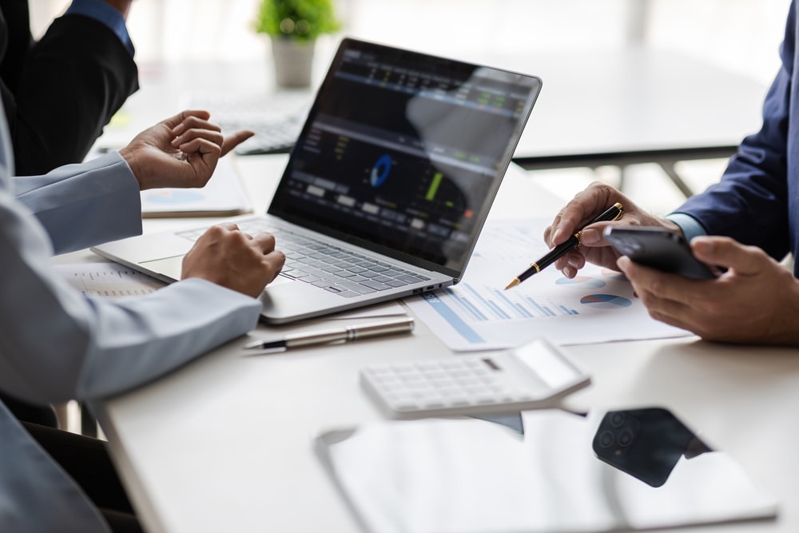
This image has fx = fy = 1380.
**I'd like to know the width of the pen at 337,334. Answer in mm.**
About 10 mm

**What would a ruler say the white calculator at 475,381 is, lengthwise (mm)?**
About 165 mm

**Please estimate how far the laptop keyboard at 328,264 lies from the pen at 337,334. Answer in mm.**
About 163 mm

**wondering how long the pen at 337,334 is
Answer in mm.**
About 138 mm

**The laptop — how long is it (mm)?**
About 403 mm

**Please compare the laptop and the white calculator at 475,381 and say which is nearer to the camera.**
The white calculator

